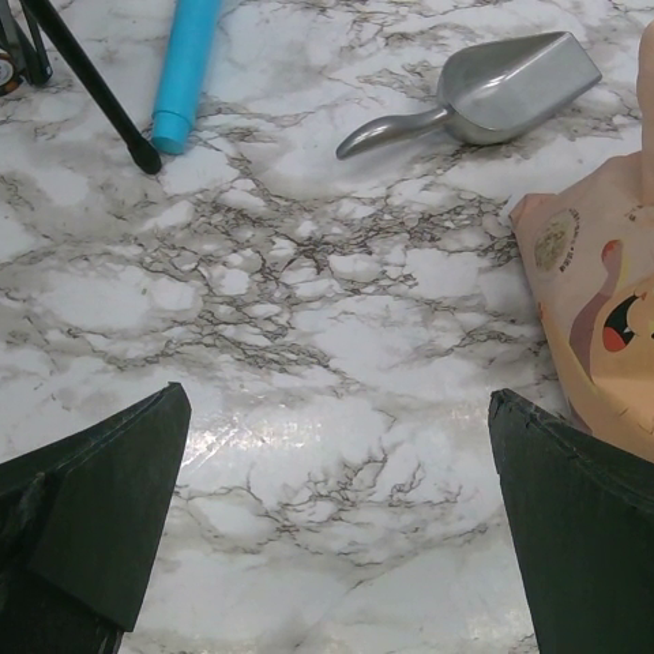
Q1. If the camera turned away from the blue tube located at (190,40) by mistake, from which edge of the view would the blue tube located at (190,40) leave, left or right?
A1. left

Q2. If a robot mixed up left and right and fetched what it thought was the right one of the blue tube located at (190,40) and the silver scoop located at (502,87) in this image, which would it bring, the silver scoop located at (502,87) or the blue tube located at (190,40)?
A2. the blue tube

Q3. With pixel x growing to the right, is the gripper's x-coordinate larger or smaller than the silver scoop located at (502,87)'s in the camera image?
A3. smaller

